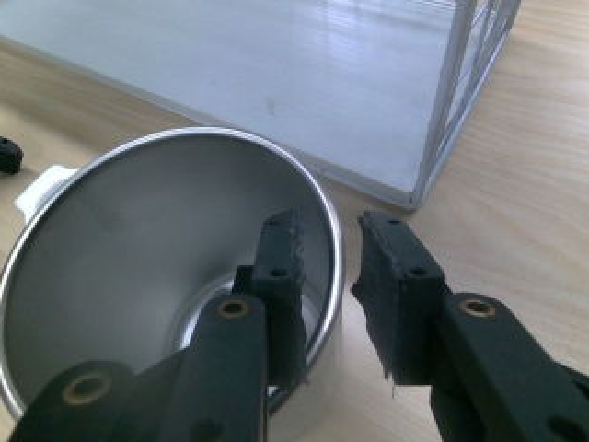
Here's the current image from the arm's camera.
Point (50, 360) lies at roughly 11.9cm from the camera.
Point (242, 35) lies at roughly 27.7cm from the camera.
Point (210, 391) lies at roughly 5.3cm from the camera.
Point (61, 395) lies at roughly 5.4cm from the camera.
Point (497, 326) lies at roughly 6.4cm from the camera.
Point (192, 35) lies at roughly 28.5cm from the camera.
